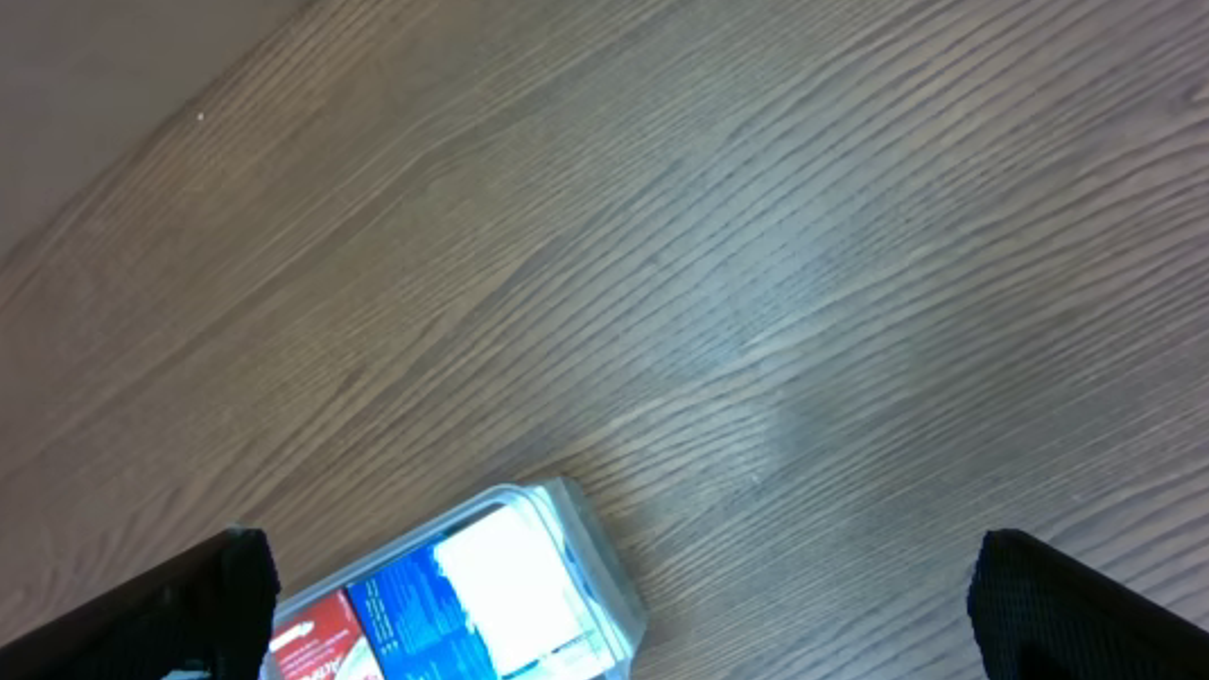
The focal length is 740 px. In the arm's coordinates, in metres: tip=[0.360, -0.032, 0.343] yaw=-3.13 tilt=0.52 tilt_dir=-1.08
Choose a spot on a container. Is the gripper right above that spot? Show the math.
Container: pixel (480, 620)
Where the gripper would land: (767, 376)
Gap right in the picture ~ -0.165 m
Gap up in the picture ~ -0.146 m
Picture right, in the arm's axes = (cos(yaw), sin(yaw)) = (cos(-3.13), sin(-3.13)) = (-1.000, -0.012)
Picture up, in the arm's axes = (-sin(yaw), cos(yaw)) = (0.012, -1.000)
Move = gap right * picture right + gap up * picture up = -0.165 * (-1.000, -0.012) + (-0.146) * (0.012, -1.000) = (0.163, 0.148) m
New position = tip + move = (0.360, -0.032) + (0.163, 0.148) = (0.523, 0.116) m
Distance to move = sqrt(0.163**2 + 0.148**2) = 0.220 m
Lined up (within 0.02 m)? 0.220 >= 0.02, so no
